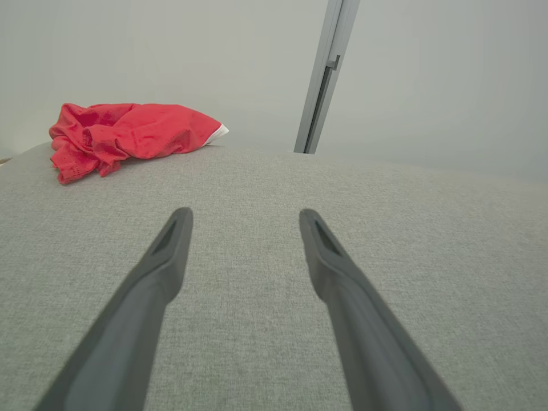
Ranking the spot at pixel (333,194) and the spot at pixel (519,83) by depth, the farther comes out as the spot at pixel (519,83).
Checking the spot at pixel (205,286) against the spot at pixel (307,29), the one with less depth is the spot at pixel (205,286).
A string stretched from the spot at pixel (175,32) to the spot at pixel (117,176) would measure 0.453 meters.
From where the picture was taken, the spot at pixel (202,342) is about 0.187 meters away.
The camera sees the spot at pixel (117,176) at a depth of 0.330 meters.
